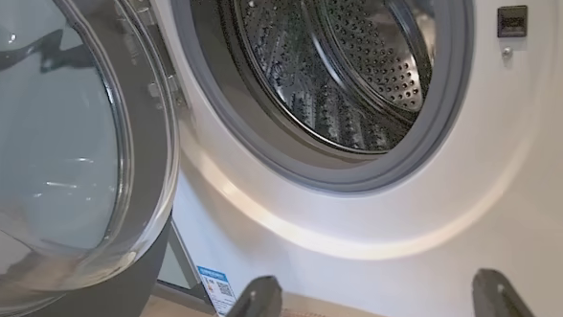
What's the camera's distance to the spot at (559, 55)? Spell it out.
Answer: Twelve inches.
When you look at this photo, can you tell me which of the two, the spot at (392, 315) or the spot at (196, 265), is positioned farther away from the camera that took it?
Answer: The spot at (196, 265).
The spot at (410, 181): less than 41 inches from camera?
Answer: Yes.
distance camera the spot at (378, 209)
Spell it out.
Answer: Twenty inches.
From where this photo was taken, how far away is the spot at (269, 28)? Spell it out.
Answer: Twenty-four inches.
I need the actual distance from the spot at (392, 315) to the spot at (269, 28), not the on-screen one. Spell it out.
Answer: Fifteen inches.
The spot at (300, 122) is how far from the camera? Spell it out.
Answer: Twenty-four inches.
